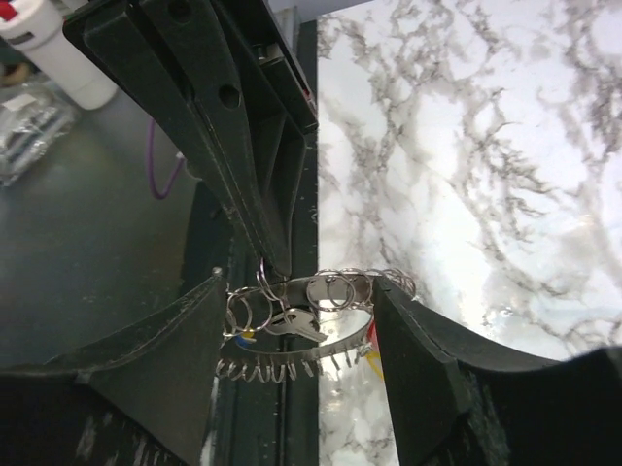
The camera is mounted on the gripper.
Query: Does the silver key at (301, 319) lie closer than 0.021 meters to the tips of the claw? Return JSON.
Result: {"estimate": false}
